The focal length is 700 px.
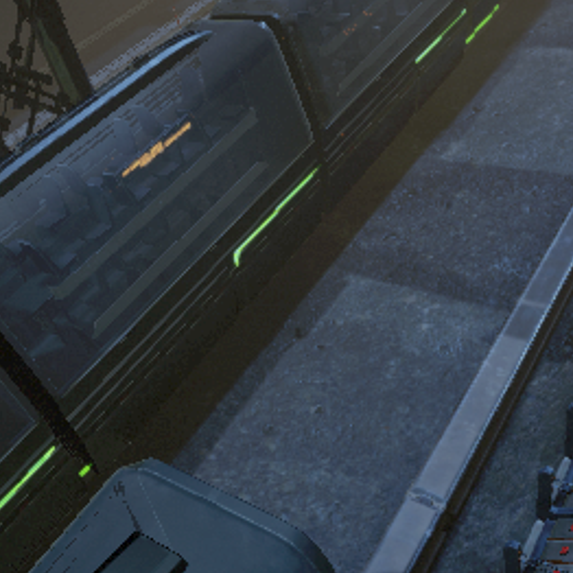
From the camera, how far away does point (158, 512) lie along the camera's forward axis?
274 inches

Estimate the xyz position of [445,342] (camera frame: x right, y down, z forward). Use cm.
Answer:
(329, 120, 1455)

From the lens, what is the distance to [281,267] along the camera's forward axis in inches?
632

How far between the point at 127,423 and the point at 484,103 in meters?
14.7

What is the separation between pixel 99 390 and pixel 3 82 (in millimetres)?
6857

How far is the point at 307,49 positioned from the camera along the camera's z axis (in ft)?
55.6

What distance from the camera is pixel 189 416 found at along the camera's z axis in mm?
14560

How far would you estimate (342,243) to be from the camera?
58.6 feet

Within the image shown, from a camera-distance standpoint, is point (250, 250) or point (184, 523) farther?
point (250, 250)

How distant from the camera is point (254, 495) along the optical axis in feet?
41.7

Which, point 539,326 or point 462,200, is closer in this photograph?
point 539,326

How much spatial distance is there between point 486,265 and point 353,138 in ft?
14.3

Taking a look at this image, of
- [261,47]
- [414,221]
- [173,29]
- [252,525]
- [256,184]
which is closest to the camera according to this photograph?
[252,525]

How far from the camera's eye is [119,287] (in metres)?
14.4

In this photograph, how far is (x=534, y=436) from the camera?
12.1 m

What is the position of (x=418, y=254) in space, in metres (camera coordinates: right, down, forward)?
(3.15, -0.70, 16.85)

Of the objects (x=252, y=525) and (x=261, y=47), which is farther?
(x=261, y=47)

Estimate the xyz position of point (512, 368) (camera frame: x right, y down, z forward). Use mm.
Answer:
(4104, 1528, 12706)

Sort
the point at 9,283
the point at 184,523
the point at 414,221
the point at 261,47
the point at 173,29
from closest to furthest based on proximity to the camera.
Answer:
1. the point at 184,523
2. the point at 9,283
3. the point at 261,47
4. the point at 414,221
5. the point at 173,29

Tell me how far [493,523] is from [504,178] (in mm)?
10150

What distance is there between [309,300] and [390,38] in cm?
690

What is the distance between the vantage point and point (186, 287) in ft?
43.2

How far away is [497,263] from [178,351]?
24.8 ft
